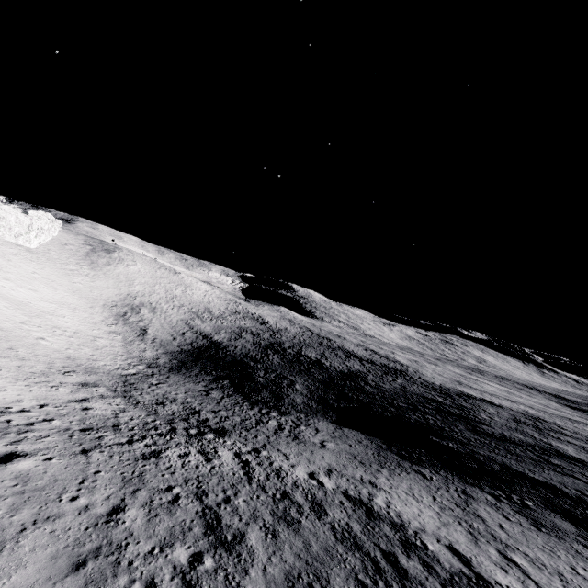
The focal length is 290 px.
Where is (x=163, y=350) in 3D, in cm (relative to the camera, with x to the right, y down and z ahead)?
(-2471, 1067, 5550)

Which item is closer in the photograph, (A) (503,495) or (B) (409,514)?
(B) (409,514)

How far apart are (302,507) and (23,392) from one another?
20.4 meters

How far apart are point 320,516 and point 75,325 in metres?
49.0

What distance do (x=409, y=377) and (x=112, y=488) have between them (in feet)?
225

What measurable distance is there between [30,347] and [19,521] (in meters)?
31.3

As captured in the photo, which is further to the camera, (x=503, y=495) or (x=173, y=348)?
(x=173, y=348)

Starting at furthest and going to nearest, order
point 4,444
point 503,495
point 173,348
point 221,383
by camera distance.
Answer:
1. point 173,348
2. point 221,383
3. point 503,495
4. point 4,444

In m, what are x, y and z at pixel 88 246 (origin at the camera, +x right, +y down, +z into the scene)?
(-55.74, -12.84, 79.81)

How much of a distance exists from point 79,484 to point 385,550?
12.7 metres

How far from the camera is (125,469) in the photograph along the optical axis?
13891mm

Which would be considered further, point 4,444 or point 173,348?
point 173,348

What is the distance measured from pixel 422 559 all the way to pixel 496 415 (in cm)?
4602

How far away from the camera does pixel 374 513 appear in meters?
15.4

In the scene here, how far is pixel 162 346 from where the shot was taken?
2234 inches

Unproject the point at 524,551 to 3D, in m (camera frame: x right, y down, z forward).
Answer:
(11.38, 12.74, 14.53)

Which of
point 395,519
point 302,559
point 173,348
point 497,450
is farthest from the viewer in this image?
point 173,348

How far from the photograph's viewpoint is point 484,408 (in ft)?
171

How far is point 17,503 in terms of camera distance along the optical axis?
9.53 metres

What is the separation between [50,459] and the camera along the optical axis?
12.8 meters

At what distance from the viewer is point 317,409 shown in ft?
129

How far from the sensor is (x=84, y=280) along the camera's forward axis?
6450cm

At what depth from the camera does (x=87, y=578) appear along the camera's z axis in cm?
758
